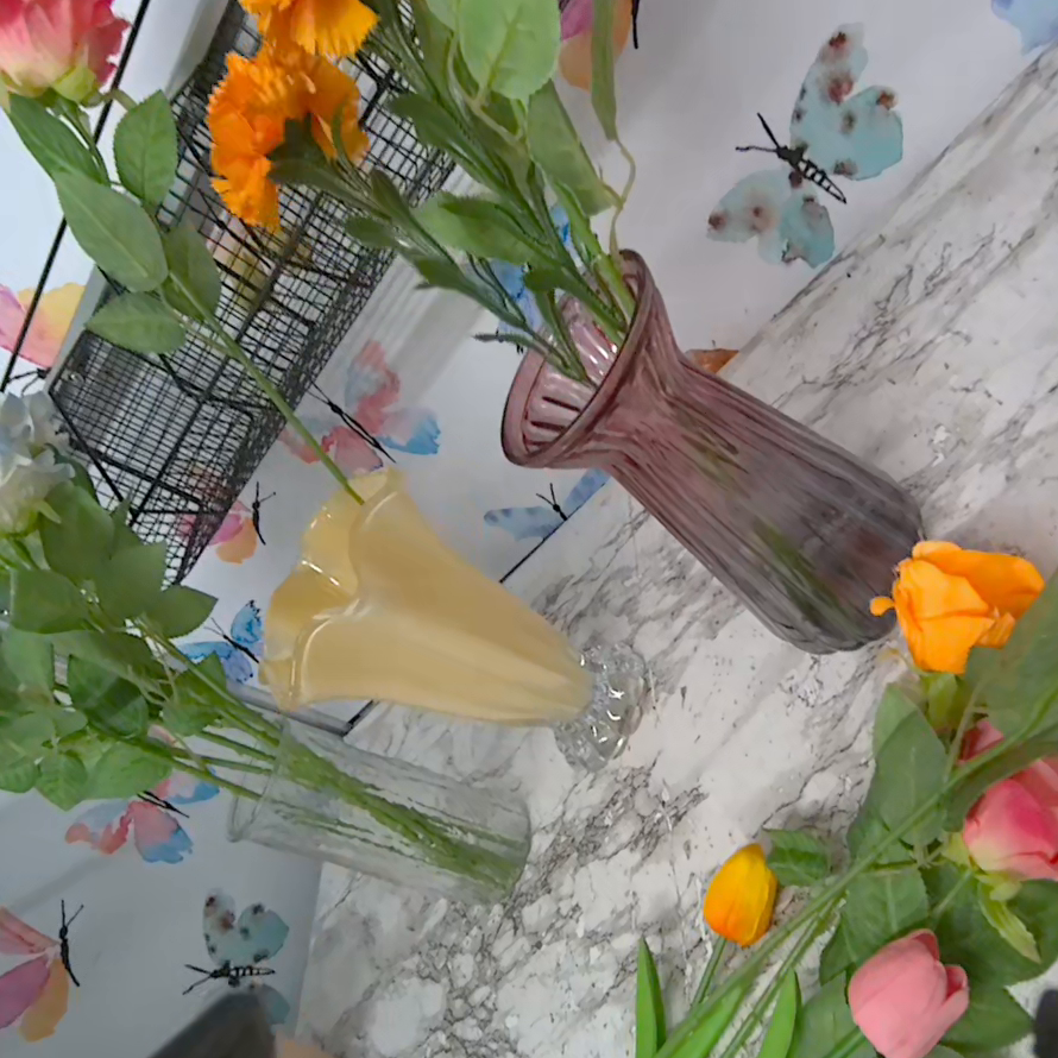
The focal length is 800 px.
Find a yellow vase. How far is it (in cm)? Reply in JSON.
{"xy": [411, 624], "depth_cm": 44.1}
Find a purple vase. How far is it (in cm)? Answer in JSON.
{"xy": [722, 503], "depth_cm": 37.2}
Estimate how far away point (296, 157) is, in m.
0.332
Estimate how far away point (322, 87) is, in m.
0.324
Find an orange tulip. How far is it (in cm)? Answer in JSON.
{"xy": [741, 890], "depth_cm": 40.1}
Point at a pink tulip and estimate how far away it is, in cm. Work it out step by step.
Pixel: (907, 995)
Opposite edges: (864, 1034), (948, 965)
Size in pixels = √((948 − 864)² + (1034 − 965)²) = 109 px
Real size ≈ 4.1 cm
Depth = focal length × real size ÷ size in pixels = 800 × 4.1 ÷ 109 = 30.1 cm
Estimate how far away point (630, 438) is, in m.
0.333
